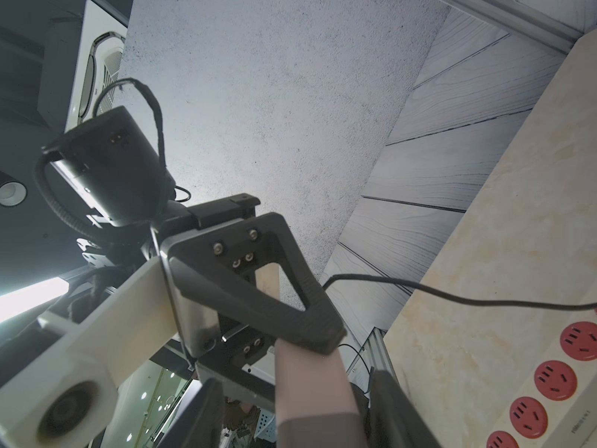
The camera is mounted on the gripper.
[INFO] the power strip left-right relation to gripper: right
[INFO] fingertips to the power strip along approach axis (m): 0.103
